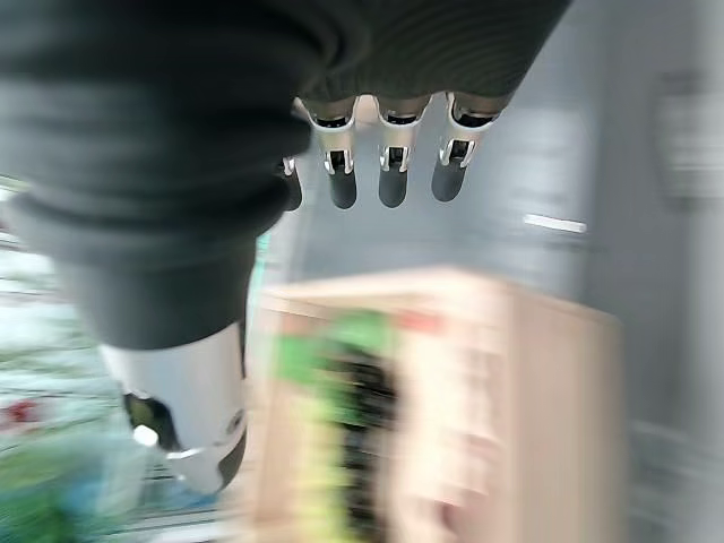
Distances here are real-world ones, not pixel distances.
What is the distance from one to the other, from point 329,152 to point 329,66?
0.10 m

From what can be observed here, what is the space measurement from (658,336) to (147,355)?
379mm

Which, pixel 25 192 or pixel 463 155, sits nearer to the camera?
pixel 25 192

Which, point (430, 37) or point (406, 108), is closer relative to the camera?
point (430, 37)

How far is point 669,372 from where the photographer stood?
28.9 cm

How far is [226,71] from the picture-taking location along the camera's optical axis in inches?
1.75

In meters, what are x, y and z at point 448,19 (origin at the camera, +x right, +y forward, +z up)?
(0.019, 0.067, 0.051)

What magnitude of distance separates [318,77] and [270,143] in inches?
0.77

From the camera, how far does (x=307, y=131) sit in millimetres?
65

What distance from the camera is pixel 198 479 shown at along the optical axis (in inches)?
4.32

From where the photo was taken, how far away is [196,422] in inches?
3.57

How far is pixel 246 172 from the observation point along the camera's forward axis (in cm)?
5.5

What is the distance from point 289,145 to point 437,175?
0.433 feet

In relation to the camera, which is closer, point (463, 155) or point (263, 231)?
point (263, 231)

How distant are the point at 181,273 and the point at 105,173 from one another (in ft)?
0.06

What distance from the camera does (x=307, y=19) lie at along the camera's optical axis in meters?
0.05

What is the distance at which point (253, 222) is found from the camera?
2.42 inches

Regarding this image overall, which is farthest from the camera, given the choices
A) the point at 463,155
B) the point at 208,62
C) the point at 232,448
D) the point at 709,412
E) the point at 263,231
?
the point at 709,412

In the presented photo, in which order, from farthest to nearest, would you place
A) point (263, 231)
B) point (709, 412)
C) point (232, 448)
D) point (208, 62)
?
point (709, 412), point (232, 448), point (263, 231), point (208, 62)

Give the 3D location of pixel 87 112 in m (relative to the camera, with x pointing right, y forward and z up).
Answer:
(-0.029, 0.040, 0.020)

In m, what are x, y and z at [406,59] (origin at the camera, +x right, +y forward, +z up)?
(0.013, 0.076, 0.049)

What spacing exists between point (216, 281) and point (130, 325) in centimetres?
1.7

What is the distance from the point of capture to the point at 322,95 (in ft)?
0.29
